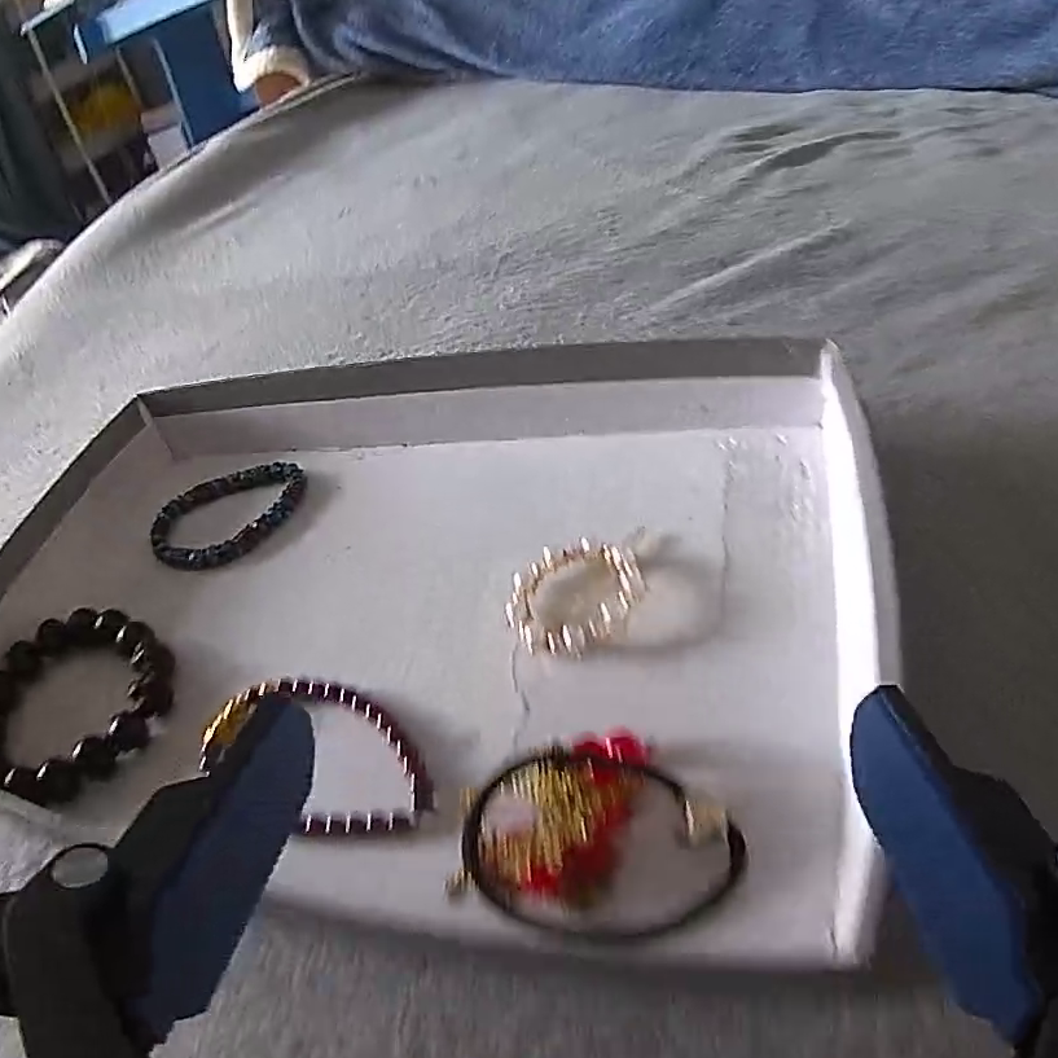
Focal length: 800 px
Is the round gold-and-pearl hair clip too wide to fit between gripper fingers that open to 0.6 in? (Y/N) Y
Express, in the camera's frame, the shift needed to bring the round gold-and-pearl hair clip at (601, 627) to the location of the tray at (451, 469): left/right, up/down, forward/back. Report lengths in inches. Count right and down and forward as positive. [-2.1, -1.8, 2.7]
